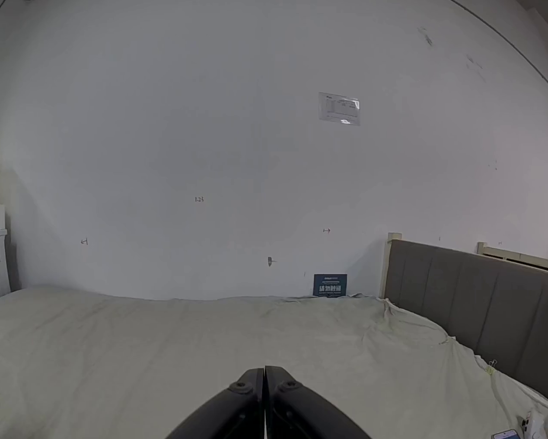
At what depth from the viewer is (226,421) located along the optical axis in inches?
2.16

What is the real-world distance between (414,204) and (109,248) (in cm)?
164.0

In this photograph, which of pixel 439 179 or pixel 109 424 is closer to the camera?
pixel 109 424

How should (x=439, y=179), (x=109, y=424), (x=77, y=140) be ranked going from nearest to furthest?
1. (x=109, y=424)
2. (x=77, y=140)
3. (x=439, y=179)

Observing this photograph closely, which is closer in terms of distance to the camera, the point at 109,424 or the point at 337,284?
the point at 109,424

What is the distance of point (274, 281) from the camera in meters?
1.156

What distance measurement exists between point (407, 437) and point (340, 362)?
28.7cm

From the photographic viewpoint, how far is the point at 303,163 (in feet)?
3.853

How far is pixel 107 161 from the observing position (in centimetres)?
106.4

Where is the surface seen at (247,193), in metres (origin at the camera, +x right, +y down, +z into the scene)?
(-0.123, -0.123, 1.145)

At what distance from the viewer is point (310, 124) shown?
1.179 m

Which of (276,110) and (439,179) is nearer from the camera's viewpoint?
(276,110)

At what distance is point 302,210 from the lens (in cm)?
117.5

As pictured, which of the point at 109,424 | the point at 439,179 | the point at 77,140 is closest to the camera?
the point at 109,424

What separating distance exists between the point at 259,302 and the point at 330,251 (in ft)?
1.417

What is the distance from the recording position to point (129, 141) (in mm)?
1078

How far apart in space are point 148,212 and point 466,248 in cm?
188.8

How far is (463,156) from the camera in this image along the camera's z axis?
1.281 metres

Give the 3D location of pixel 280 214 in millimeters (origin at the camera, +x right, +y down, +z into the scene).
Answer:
(29, -23, 1162)

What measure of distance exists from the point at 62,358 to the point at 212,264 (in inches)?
30.32

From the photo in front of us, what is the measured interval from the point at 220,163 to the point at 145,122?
1.503ft

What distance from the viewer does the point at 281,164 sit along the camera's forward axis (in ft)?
3.817

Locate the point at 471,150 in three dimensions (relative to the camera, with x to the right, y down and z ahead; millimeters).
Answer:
(1318, -527, 1289)
